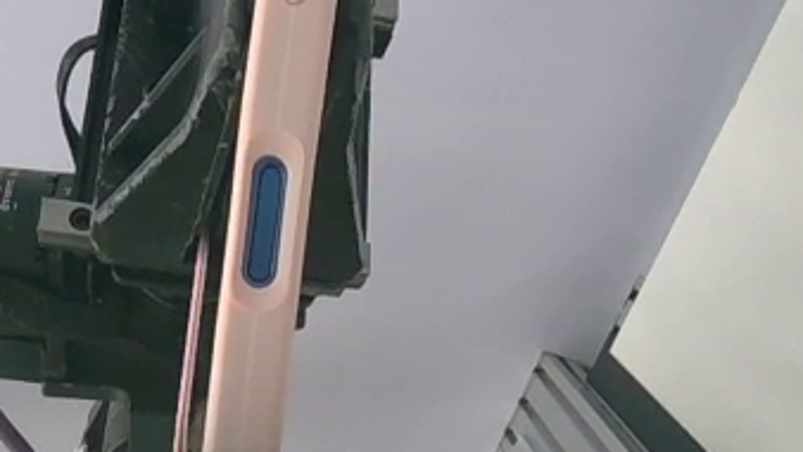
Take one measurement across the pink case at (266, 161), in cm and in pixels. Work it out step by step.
Real size: about 1.1 cm
Edges: (236, 157), (311, 167)
Apparent size = sqrt((311 - 236)^2 + (167 - 157)^2) = 76 px
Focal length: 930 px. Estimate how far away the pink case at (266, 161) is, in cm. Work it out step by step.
Distance from the camera = focal length * real size / apparent size = 930 * 1.1 / 76 = 13.5 cm
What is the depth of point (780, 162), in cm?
53.3
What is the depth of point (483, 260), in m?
0.709
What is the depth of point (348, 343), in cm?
73.0
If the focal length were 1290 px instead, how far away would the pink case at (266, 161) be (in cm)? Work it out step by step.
Distance from the camera = focal length * real size / apparent size = 1290 * 1.1 / 76 = 18.7 cm
